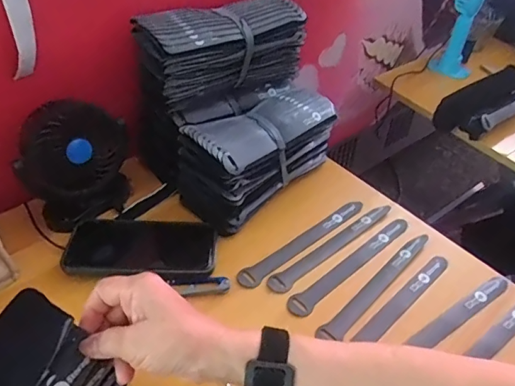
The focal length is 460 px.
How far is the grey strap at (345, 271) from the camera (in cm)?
53.8
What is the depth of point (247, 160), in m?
0.557
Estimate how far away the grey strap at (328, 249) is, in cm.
55.4
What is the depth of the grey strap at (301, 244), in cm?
55.7
